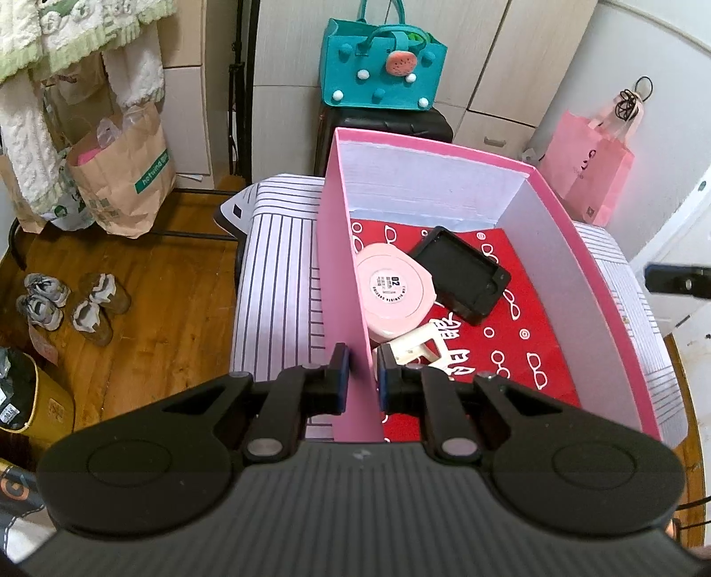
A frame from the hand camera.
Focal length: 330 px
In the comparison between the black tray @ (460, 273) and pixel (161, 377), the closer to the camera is the black tray @ (460, 273).
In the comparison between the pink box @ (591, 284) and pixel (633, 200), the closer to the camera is the pink box @ (591, 284).
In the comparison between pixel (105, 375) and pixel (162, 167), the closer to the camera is pixel (105, 375).
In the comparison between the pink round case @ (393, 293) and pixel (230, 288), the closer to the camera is the pink round case @ (393, 293).
